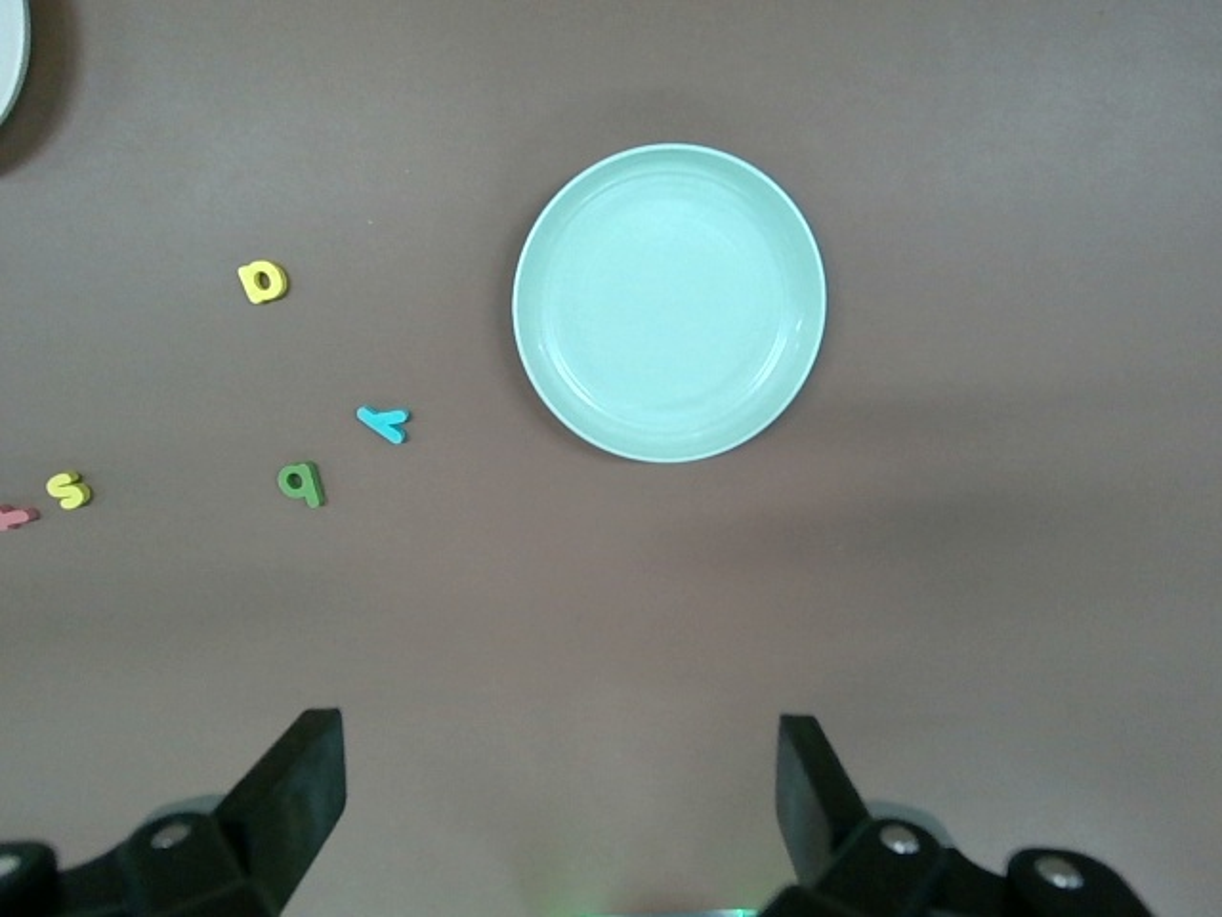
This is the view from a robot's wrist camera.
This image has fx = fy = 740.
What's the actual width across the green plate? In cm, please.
19.9cm
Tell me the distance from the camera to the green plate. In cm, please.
48.6cm
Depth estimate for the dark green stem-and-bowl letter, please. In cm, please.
51.1cm
